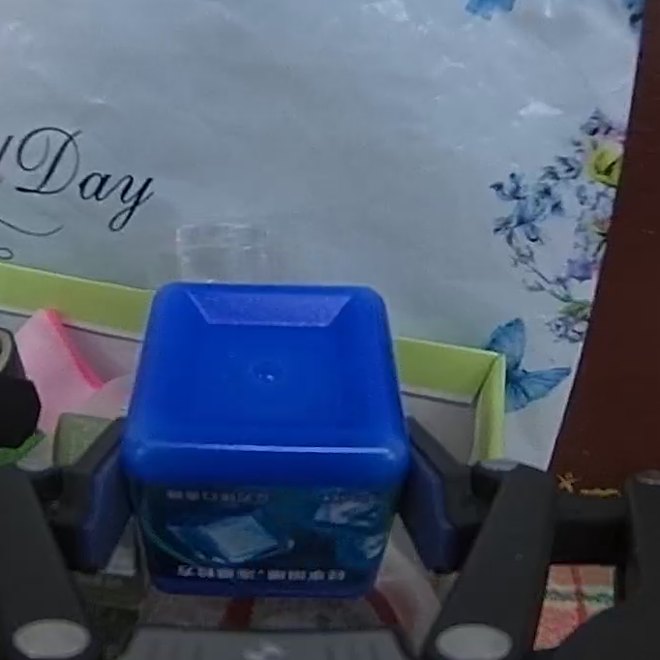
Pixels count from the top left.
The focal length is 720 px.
Prompt: If the light green cardboard box @ (x=450, y=389) were pushed to the blue square container @ (x=261, y=450), would it move closer to the viewer or farther from the viewer?
a. farther b. closer
Response: b

Prompt: To bring the blue square container @ (x=261, y=450) to the light green cardboard box @ (x=450, y=389), is the motion to the right or to the left in the image?
a. left b. right
Response: b

Prompt: Is the blue square container @ (x=261, y=450) narrow enough for a parallel gripper with a 4 inches stroke?
a. No b. Yes
Response: b

